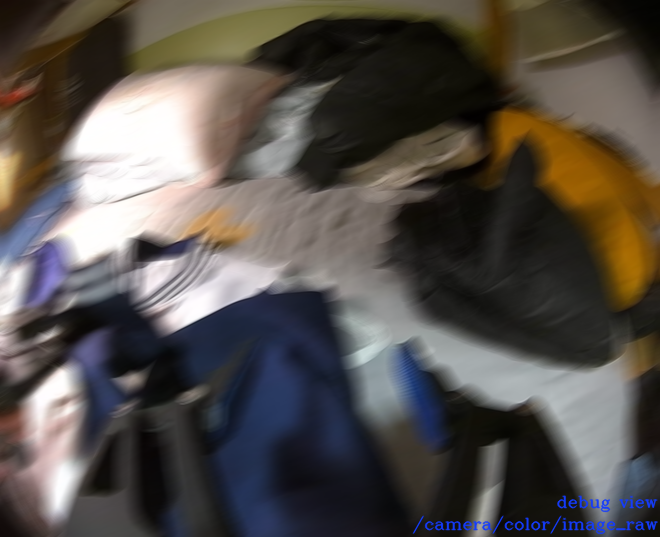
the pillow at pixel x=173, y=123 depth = 41.9 centimeters
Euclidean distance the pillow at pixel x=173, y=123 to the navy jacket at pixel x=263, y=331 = 54.2 centimeters
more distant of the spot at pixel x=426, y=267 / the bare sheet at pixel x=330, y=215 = the bare sheet at pixel x=330, y=215
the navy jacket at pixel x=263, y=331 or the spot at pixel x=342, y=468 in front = the spot at pixel x=342, y=468
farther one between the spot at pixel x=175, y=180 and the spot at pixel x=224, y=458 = the spot at pixel x=175, y=180
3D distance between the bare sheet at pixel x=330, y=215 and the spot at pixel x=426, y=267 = 22.8 centimeters
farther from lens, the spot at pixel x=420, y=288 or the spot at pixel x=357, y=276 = the spot at pixel x=357, y=276
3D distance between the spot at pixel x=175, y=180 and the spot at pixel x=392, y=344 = 62.6 centimeters
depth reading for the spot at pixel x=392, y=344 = 22.0 centimeters
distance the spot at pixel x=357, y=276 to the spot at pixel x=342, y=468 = 20.5 centimeters
